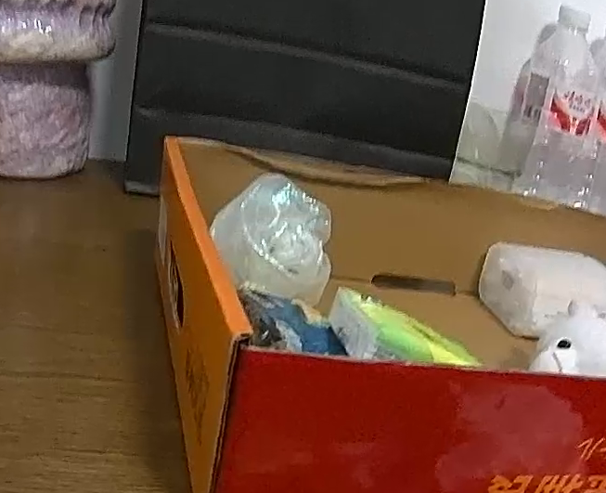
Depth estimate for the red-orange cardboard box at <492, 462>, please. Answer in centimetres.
~20 cm
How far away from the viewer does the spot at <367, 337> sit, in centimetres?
~26 cm
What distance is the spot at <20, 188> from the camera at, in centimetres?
~47 cm
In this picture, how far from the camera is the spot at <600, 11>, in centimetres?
~66 cm
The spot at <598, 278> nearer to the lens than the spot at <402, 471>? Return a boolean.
false
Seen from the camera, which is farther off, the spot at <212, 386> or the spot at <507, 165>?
the spot at <507, 165>
